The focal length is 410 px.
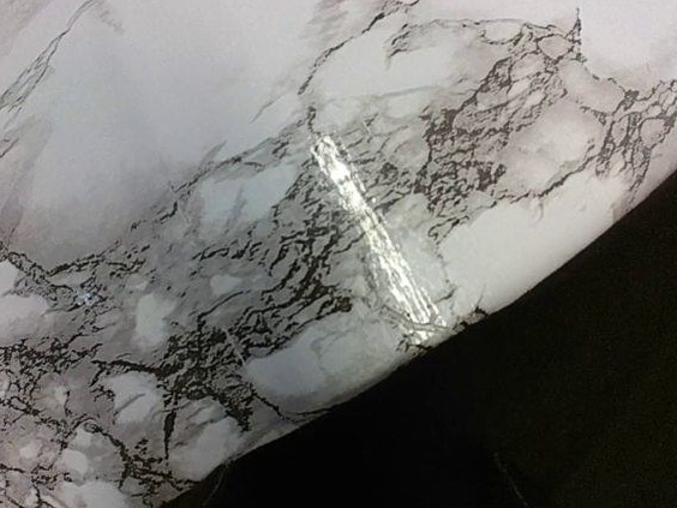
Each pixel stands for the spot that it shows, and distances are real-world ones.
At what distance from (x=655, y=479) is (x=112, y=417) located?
0.18 m

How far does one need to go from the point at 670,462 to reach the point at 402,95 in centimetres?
15.6

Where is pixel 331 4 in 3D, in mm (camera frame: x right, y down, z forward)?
(-3, -74, 105)

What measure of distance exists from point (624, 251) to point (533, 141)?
0.144 feet

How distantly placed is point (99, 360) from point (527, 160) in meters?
0.13

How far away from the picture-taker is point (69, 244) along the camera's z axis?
10.2 cm

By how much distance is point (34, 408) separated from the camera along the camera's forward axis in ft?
0.33

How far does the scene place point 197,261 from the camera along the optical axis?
0.334 feet

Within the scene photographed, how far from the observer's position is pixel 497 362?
0.10 metres

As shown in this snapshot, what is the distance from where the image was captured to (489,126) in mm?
103

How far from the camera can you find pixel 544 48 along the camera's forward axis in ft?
0.34

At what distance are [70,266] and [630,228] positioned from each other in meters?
0.17

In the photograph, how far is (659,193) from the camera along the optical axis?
0.10 meters

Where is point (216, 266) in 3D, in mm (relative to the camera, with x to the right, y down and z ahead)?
(-31, 3, 102)

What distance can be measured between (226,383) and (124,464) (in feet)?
0.15

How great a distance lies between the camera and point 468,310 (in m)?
0.10

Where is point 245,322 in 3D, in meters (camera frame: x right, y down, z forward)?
(-0.024, 0.017, 0.101)

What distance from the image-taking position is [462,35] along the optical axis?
0.10 metres
